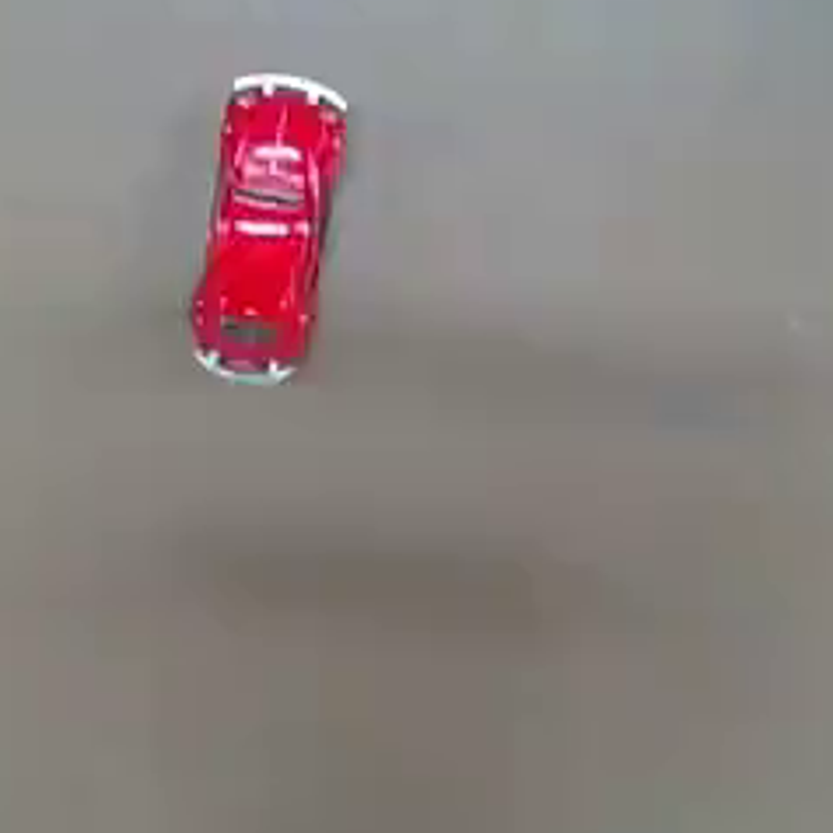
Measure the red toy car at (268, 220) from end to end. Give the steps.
Physical size ≈ 11.5 cm
Edge pixels: (241, 378), (293, 78)
Size in the image = √((293 - 241)² + (378 - 78)²) = 304 px
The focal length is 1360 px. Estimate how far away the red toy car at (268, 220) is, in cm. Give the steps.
Depth = focal length × physical size / size in the image = 1360 × 11.5 / 304 = 51.4 cm
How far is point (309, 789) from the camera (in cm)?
59.2
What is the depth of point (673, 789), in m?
0.586
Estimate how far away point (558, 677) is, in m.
0.573
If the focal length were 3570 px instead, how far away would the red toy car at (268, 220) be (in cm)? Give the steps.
Depth = focal length × physical size / size in the image = 3570 × 11.5 / 304 = 135.0 cm
